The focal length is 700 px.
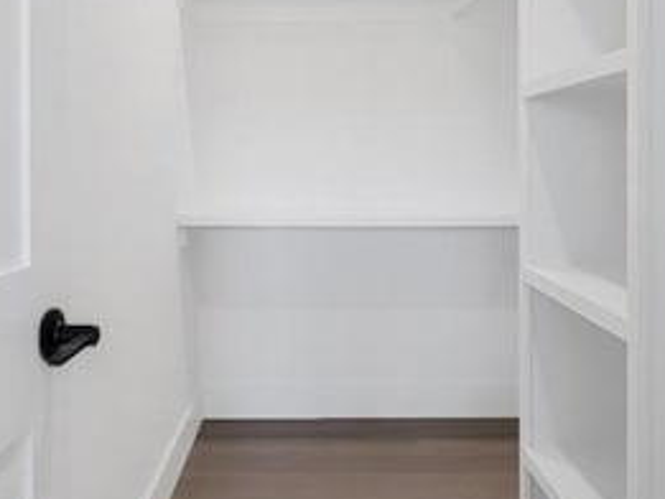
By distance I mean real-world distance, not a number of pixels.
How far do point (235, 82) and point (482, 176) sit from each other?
1171 millimetres

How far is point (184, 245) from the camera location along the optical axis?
2860 millimetres

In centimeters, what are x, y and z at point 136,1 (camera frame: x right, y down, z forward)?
(-58, -74, 194)

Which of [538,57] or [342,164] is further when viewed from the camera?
[342,164]

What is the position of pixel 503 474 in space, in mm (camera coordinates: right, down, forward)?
(601, 777, 2687)

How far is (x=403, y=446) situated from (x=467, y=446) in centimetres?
25

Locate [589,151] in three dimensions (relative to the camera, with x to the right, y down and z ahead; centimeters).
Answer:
(65, -26, 180)

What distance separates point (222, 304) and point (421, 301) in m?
0.88

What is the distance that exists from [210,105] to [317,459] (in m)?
1.51

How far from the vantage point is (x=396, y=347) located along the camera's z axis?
10.5 ft

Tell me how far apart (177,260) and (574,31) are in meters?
1.64

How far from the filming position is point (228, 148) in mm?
3047

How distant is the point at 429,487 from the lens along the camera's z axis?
8.47 ft

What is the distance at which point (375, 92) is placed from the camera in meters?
3.03

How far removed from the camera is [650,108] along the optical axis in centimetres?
114

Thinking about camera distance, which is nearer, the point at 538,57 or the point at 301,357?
the point at 538,57

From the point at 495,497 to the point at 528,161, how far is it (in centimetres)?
125

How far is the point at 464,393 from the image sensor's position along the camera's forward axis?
3.22m

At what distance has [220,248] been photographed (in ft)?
10.1

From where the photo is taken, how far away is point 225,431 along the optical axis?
10.0 feet
